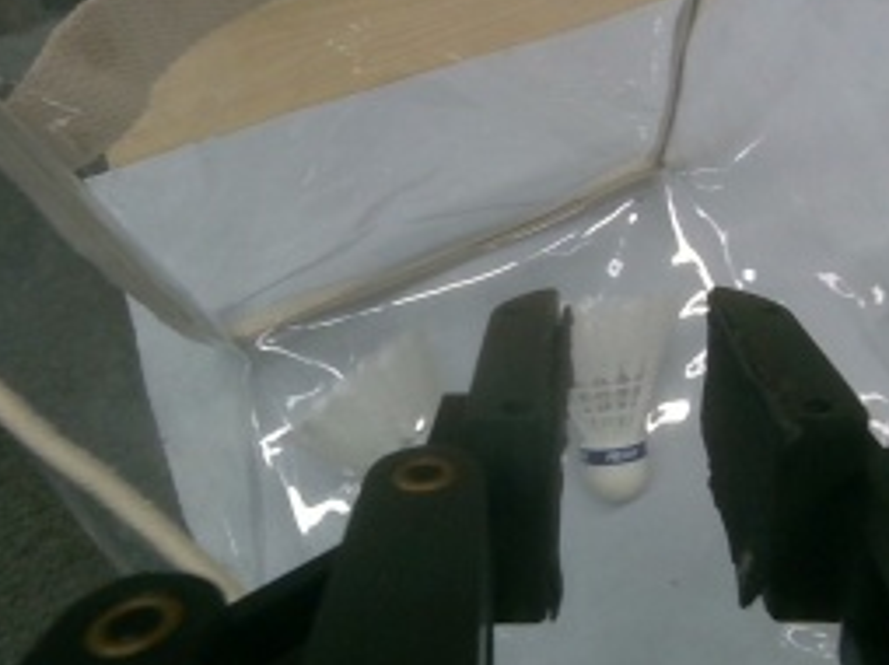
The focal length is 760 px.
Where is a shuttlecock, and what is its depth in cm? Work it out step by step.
Position in the image: (614, 397)
Endpoints: (615, 502), (623, 295)
Size in the image = √((623 - 615)² + (502 - 295)²) = 207 px
Physical size ≈ 7.9 cm
Distance from the camera = focal length × physical size / size in the image = 760 × 7.9 / 207 = 29.0 cm
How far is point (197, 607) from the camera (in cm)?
5.9
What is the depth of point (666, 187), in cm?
35.4
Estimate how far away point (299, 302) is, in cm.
32.3
